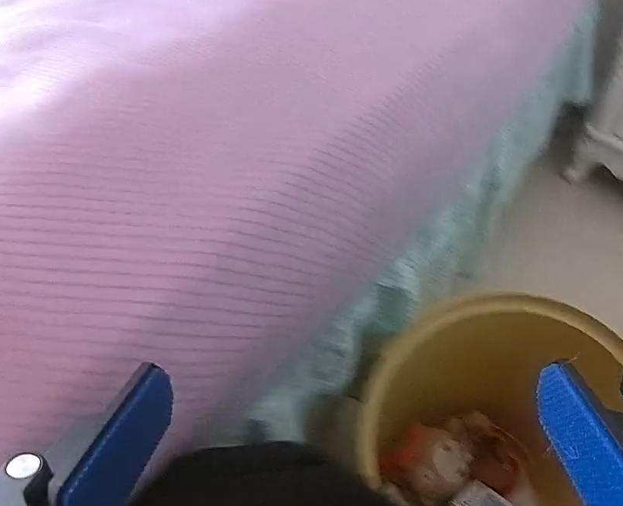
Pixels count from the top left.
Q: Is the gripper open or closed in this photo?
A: It is open.
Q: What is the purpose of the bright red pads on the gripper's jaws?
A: The pads on the gripper's jaws are blue, not red, and their purpose is not stated in the photo.
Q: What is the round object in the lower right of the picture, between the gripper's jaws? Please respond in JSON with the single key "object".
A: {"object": "bin"}
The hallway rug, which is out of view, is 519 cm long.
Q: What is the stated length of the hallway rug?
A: 519 cm
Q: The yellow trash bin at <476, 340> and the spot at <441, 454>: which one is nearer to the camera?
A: the yellow trash bin
